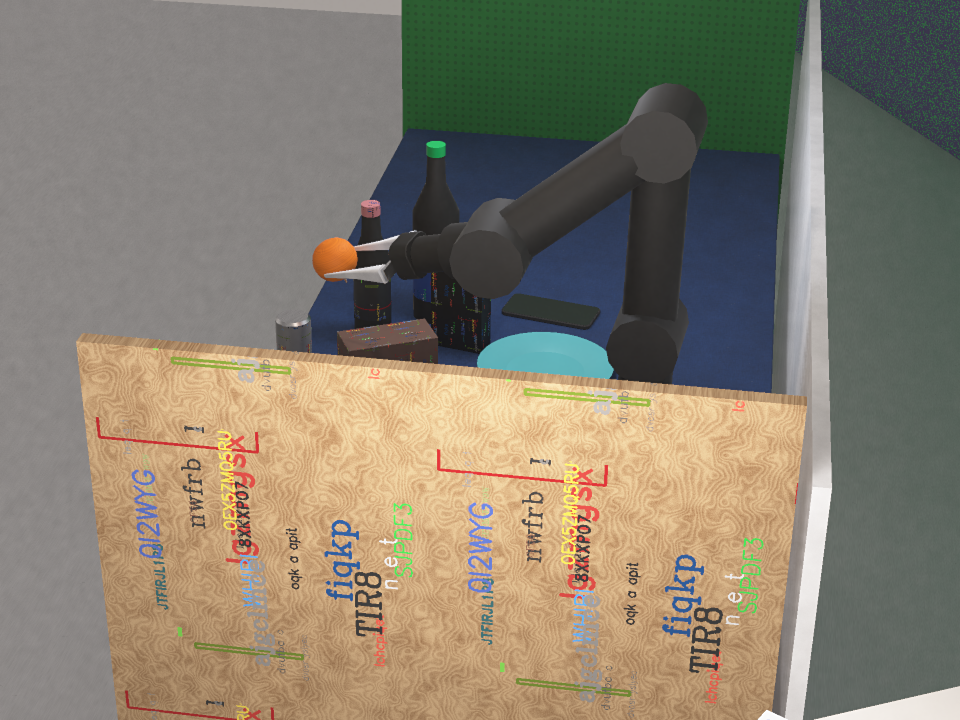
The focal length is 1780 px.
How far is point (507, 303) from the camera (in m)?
2.98
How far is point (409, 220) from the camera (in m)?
3.29
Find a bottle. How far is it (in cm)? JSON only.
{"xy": [370, 293], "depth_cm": 282.3}
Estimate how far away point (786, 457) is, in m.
1.86
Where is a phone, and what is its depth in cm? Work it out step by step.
Pixel: (551, 311)
Edges: (506, 303), (595, 319)
Size in pixels = sqrt((595 - 506)^2 + (319 - 303)^2) = 90 px
Physical size: about 15.4 cm
Depth = focal length * physical size / size in pixels = 1780 * 15.4 / 90 = 304.6 cm
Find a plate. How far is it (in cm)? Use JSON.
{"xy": [547, 355], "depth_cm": 282.7}
